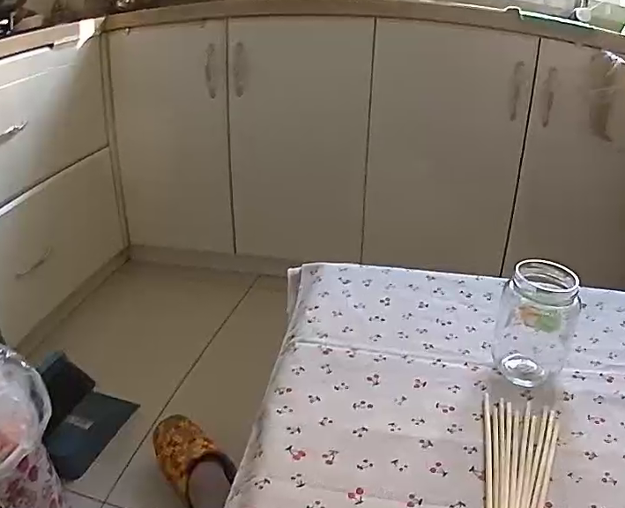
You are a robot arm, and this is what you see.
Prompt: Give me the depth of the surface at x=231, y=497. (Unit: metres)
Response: 0.419 metres.

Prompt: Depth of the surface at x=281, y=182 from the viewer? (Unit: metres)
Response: 1.443 metres.

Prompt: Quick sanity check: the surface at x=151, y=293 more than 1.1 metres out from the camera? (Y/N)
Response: Y.

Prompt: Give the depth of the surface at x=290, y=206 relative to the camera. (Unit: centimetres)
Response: 146.8 centimetres.

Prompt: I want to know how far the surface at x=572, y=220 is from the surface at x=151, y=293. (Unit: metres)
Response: 1.162 metres.

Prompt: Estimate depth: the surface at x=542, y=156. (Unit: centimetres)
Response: 120.1 centimetres.

